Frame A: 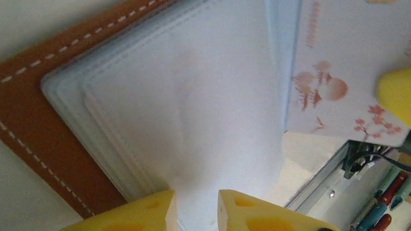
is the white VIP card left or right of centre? Right
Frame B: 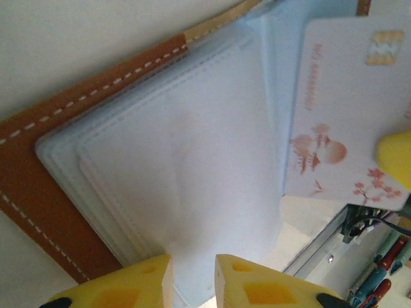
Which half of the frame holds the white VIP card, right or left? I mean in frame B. Right
